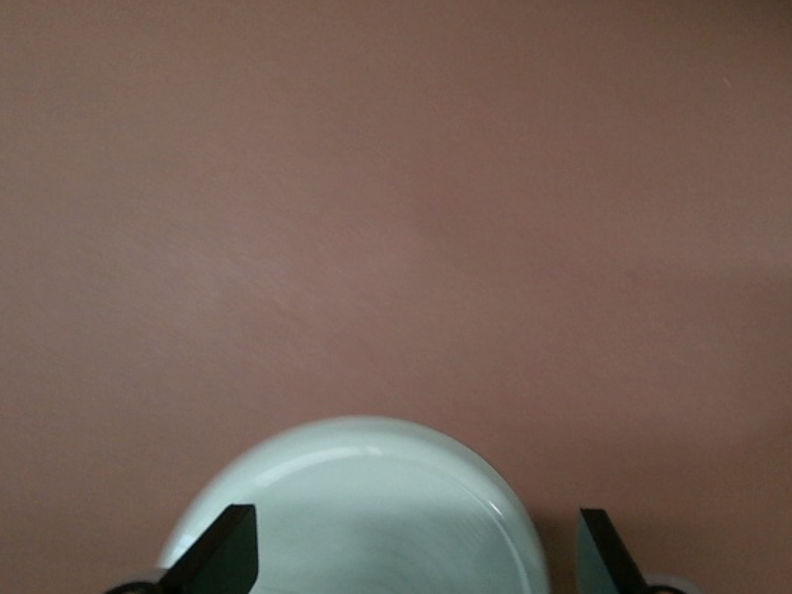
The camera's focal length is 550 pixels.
Query: Tell me the gap between the fingertips and the plate near column 397, row 538.
1: 9.8 centimetres
2: 2.6 centimetres
3: 5.1 centimetres
4: 1.4 centimetres
Result: 1
